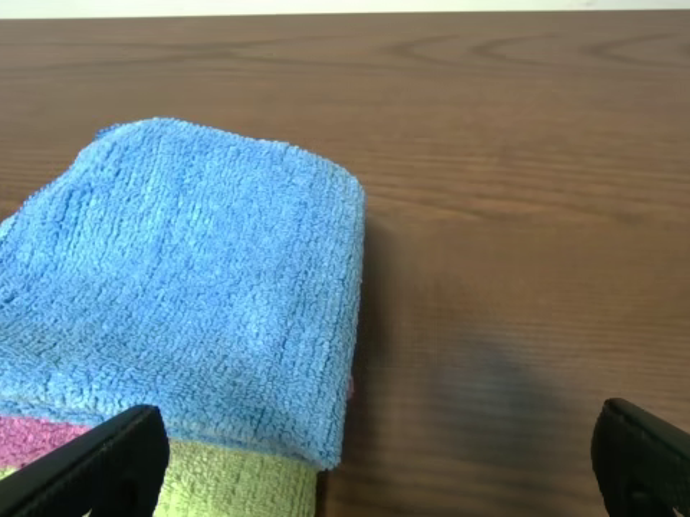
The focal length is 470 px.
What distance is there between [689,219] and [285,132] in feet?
0.997

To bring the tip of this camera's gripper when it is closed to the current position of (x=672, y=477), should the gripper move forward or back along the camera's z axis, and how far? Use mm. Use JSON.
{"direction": "back", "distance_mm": 27}

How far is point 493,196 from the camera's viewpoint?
319mm

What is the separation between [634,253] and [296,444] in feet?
0.775

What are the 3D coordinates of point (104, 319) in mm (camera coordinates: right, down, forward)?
(-87, 22, 175)

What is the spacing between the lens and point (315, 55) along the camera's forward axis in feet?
1.611

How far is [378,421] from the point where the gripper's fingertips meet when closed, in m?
0.134

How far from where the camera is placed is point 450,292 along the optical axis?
0.878 ft

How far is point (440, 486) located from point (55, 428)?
15.1 centimetres

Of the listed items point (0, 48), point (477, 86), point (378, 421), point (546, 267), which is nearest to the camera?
point (378, 421)

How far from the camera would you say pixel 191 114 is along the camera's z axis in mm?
430

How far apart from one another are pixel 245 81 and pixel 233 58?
2.24 inches

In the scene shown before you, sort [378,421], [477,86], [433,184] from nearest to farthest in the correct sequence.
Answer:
[378,421] → [433,184] → [477,86]

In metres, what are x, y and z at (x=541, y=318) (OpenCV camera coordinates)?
(0.108, 0.033, 0.249)

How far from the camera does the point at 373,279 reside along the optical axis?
0.280m

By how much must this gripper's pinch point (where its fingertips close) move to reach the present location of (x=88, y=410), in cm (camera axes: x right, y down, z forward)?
(-8.6, 1.4, 5.8)

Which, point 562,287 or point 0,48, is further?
point 0,48

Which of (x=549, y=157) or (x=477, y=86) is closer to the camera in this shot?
(x=549, y=157)

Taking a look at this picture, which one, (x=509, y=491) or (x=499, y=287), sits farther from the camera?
(x=499, y=287)

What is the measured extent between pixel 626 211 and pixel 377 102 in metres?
0.225

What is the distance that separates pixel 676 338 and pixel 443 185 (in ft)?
0.559

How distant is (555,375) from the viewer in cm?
22.7

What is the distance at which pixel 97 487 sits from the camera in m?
0.076

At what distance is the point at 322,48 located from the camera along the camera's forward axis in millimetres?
500

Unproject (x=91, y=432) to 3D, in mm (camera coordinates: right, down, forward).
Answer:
(-43, 29, 81)

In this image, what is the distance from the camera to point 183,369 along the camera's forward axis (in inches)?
6.24

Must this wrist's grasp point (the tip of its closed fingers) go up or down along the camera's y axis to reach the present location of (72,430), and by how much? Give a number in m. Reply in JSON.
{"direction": "down", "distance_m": 0.027}
